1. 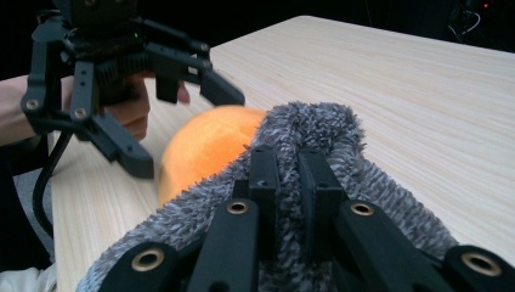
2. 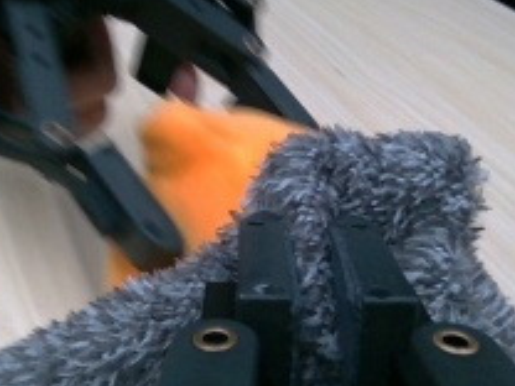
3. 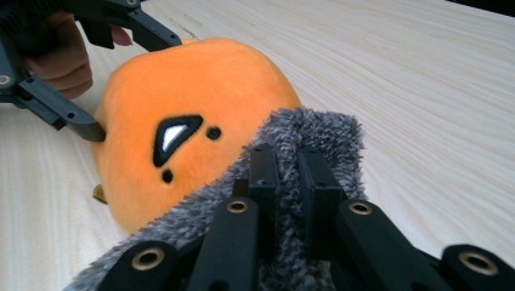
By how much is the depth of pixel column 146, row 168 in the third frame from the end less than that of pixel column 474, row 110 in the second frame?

270 mm

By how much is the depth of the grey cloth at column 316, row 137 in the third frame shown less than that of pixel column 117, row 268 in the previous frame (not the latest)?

53 mm

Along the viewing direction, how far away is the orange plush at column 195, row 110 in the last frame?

132 mm

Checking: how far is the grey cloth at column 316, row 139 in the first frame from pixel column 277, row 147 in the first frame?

20 mm

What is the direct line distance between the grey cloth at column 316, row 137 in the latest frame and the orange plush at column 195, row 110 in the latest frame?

64 mm

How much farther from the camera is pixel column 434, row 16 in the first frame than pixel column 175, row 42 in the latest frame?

1200 mm

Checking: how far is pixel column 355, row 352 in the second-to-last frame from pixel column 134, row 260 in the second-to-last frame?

85 mm

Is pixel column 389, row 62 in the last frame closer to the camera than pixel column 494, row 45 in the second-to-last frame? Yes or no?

Yes

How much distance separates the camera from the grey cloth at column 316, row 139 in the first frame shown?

109 mm

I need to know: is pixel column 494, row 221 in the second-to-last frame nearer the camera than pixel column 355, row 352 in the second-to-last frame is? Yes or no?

No

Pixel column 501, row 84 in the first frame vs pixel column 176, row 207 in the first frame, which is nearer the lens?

Pixel column 176, row 207 in the first frame

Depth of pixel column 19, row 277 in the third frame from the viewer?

162 mm

